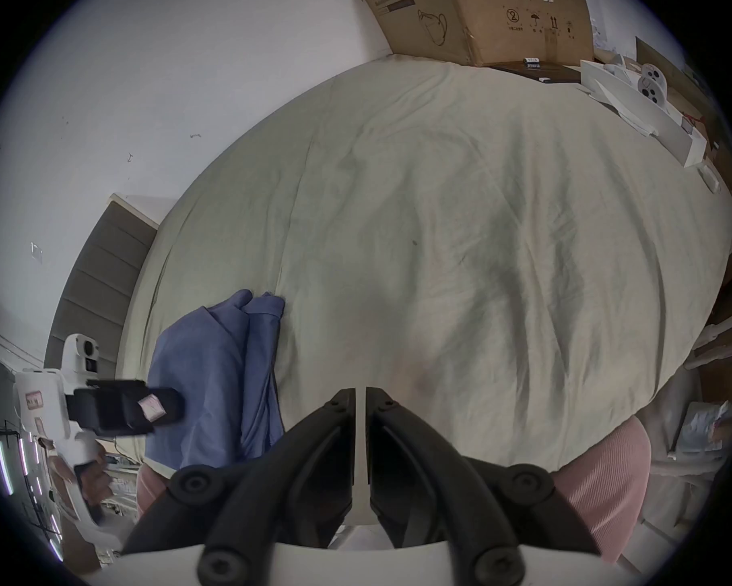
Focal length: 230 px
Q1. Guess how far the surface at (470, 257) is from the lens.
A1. 5.9in

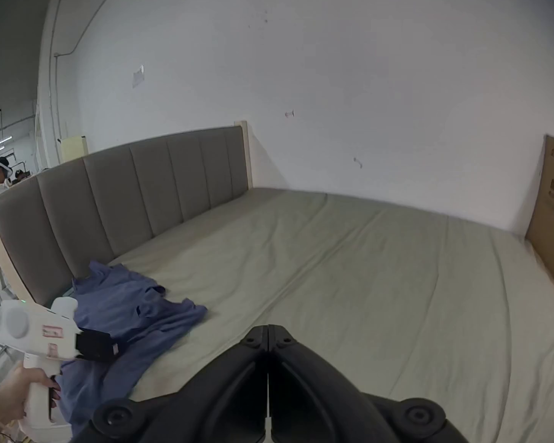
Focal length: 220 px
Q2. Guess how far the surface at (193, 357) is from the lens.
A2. 11.3in

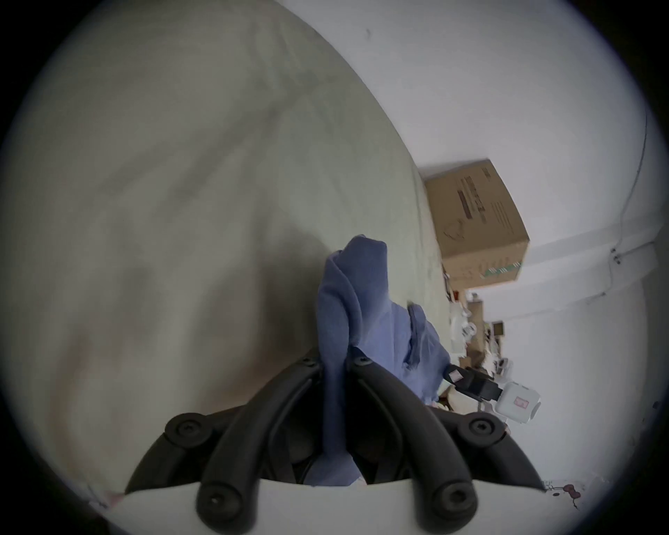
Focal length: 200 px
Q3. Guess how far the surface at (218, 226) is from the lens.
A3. 4.8in

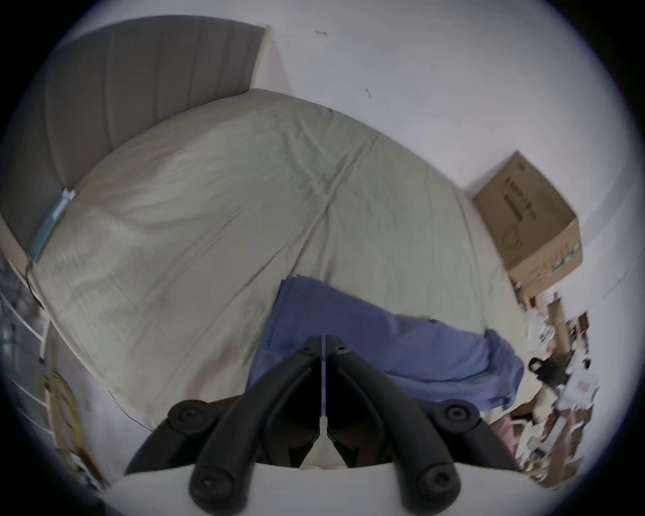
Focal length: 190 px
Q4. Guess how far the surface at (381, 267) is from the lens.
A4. 11.9in

